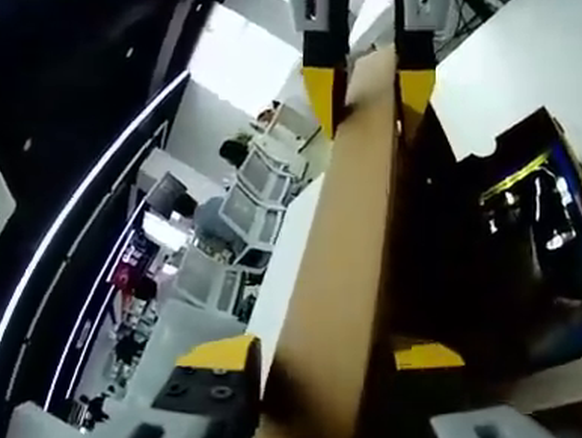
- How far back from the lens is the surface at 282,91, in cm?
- Around 515.4 cm.
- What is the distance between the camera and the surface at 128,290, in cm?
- About 308.5 cm.
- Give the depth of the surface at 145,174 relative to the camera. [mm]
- Around 5502 mm.
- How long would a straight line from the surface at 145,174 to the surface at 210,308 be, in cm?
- Looks like 406.6 cm.
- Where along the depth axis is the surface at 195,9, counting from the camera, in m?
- Maybe 4.153 m.
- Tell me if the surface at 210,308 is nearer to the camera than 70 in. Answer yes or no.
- No.
